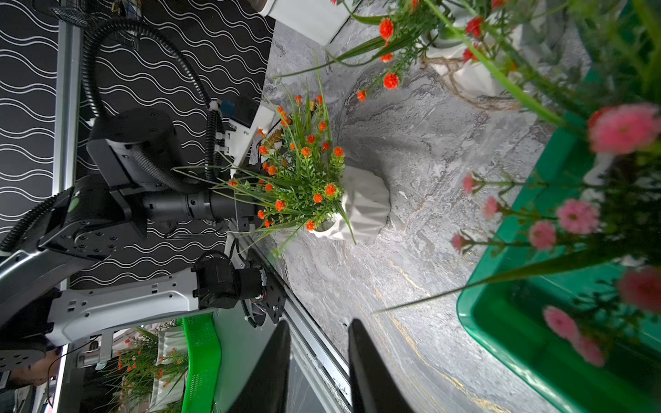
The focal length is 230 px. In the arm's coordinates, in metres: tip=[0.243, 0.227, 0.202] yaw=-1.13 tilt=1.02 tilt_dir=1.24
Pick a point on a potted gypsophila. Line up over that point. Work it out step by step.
Potted gypsophila: at (324, 197)
Where the gripper would land: (454, 294)
Error right in the picture ≈ -0.080 m
Error up in the picture ≈ 0.076 m
Picture right, in the arm's axes = (cos(yaw), sin(yaw)) = (cos(-1.13), sin(-1.13)) = (0.427, -0.904)
Picture up, in the arm's axes = (-sin(yaw), cos(yaw)) = (0.904, 0.427)
Move = error right × picture right + error up × picture up = -0.080 × (0.427, -0.904) + 0.076 × (0.904, 0.427) = (0.035, 0.105) m
New position = tip + move = (0.243, 0.227) + (0.035, 0.105) = (0.278, 0.332) m
Distance to move = √(0.035² + 0.105²) = 0.111 m
Already lined up (within 0.02 m)? 0.111 ≥ 0.02, so no
